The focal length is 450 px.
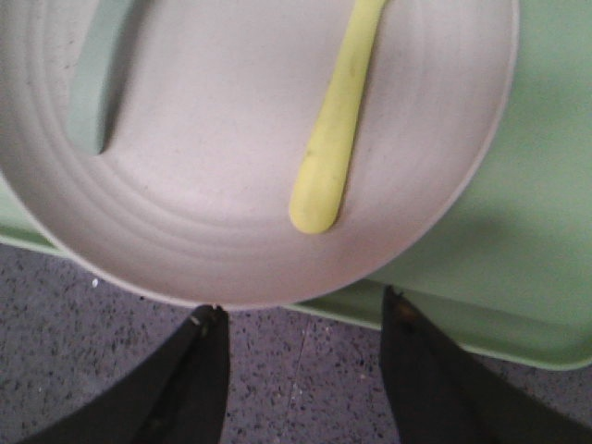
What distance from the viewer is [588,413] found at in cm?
22.0

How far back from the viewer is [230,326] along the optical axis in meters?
0.102

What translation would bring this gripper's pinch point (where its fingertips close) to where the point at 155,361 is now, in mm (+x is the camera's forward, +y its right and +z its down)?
(-32, -28, -4)

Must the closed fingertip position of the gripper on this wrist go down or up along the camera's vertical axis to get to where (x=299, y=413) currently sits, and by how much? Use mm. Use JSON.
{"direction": "down", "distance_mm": 67}

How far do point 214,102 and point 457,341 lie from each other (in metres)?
0.158

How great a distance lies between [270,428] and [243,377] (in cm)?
2.8

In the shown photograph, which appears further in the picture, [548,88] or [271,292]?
[548,88]

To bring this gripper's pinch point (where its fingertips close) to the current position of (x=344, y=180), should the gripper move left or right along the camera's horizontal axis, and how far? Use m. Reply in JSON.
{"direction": "right", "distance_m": 0.020}

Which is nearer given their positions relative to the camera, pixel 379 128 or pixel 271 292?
pixel 271 292

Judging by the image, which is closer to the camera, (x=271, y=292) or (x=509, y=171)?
(x=271, y=292)

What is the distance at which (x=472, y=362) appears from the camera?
81mm

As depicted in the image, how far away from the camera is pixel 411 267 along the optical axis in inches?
8.55

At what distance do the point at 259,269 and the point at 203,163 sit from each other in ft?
0.186

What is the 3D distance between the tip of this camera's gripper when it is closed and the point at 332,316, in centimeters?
9.4

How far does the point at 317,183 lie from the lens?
205 millimetres

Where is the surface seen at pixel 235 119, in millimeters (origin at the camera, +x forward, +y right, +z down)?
(212, -27, -43)

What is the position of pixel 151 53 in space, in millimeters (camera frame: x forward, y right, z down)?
(212, -66, -73)

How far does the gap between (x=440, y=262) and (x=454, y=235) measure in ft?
0.047

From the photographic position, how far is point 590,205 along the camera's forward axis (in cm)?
21.3

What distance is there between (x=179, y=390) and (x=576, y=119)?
21.4cm

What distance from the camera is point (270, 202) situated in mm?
215

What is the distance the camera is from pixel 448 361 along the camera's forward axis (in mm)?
82

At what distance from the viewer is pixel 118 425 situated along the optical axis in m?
0.066

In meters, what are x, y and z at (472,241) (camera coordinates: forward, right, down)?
(0.216, 0.084, 0.014)

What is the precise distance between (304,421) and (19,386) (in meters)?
0.141
